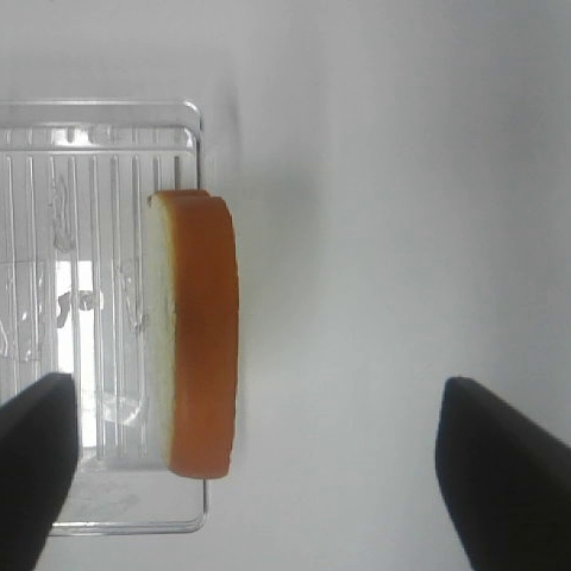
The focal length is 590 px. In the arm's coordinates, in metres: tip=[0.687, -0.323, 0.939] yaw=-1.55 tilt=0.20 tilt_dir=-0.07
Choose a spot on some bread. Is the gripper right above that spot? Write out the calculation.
Bread: pixel (192, 270)
Going straight down, the gripper lands at: (247, 262)
Error right in the image ≈ -0.019 m
Error up in the image ≈ 0.020 m
Image right, in the arm's axes = (cos(yaw), sin(yaw)) = (cos(-1.55), sin(-1.55)) = (0.021, -1.000)
Image up, in the arm's axes = (-sin(yaw), cos(yaw)) = (1.000, 0.021)
Move = error right × image right + error up × image up = -0.019 × (0.021, -1.000) + 0.020 × (1.000, 0.021) = (0.020, 0.019) m
New position = tip + move = (0.687, -0.323) + (0.020, 0.019) = (0.707, -0.304) m
Length of the move = √(0.020² + 0.019²) = 0.028 m
Lined up (within 0.02 m)? 0.028 ≥ 0.02, so no
